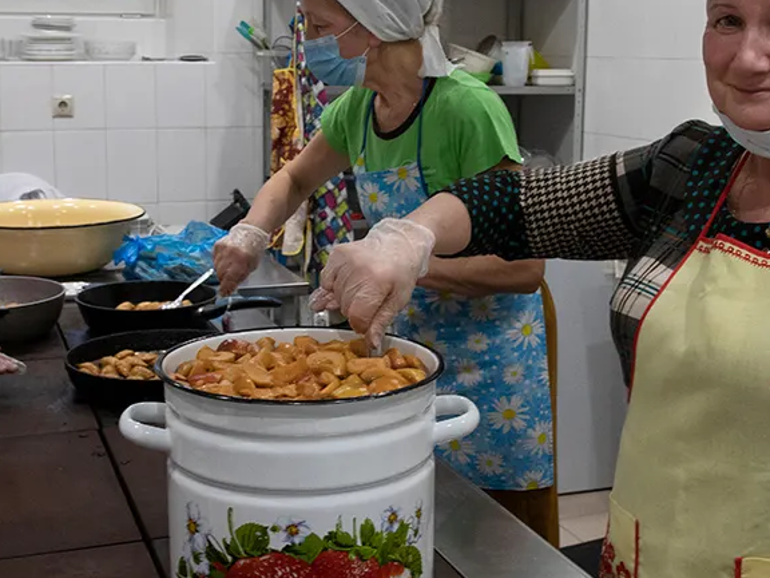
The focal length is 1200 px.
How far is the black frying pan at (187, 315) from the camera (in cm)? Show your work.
Opposite edges: (79, 312), (279, 297)
Physical size ~ 38.4 cm
Apparent size = sqrt((279 - 79)**2 + (312 - 297)**2) = 201 px
Depth = focal length * physical size / apparent size = 1200 * 38.4 / 201 = 229.3 cm
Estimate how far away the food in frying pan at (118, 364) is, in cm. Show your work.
Opposite edges: (76, 366), (153, 369)
Physical size ~ 12.3 cm
Apparent size = sqrt((153 - 76)**2 + (369 - 366)**2) = 77 px
Depth = focal length * physical size / apparent size = 1200 * 12.3 / 77 = 191.7 cm
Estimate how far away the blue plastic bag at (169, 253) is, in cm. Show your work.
Opposite edges: (113, 259), (226, 232)
Physical size ~ 27.9 cm
Apparent size = sqrt((226 - 113)**2 + (259 - 232)**2) = 116 px
Depth = focal length * physical size / apparent size = 1200 * 27.9 / 116 = 288.6 cm
